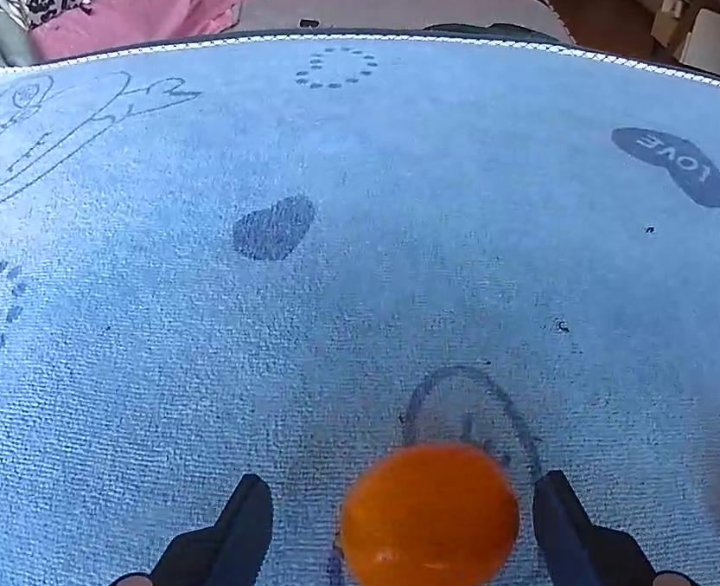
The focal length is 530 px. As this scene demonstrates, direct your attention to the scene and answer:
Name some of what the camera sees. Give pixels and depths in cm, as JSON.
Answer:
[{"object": "dark heart", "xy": [670, 166], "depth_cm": 24.6}, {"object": "blue cloth", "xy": [409, 260], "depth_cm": 19.2}]

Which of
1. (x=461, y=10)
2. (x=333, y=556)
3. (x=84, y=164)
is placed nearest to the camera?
(x=333, y=556)

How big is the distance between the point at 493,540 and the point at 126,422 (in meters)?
0.110

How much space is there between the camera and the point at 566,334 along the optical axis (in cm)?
17.0

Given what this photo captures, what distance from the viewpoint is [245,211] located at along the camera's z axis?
21.1 cm

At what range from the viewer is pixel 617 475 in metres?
0.134

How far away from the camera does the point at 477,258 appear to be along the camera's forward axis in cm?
19.3

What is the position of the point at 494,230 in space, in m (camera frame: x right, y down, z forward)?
(0.053, -0.025, 0.204)

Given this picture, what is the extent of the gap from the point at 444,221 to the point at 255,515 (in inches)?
5.55

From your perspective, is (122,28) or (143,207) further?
(122,28)

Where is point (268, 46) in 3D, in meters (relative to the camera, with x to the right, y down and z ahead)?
(-0.068, -0.178, 0.351)

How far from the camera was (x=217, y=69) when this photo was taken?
0.317m

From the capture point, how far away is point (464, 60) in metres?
0.334

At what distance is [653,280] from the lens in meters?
0.187

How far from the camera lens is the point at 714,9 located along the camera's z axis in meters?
1.888

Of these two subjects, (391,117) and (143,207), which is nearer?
(143,207)

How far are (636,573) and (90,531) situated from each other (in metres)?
0.133

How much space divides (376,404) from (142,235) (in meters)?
0.119
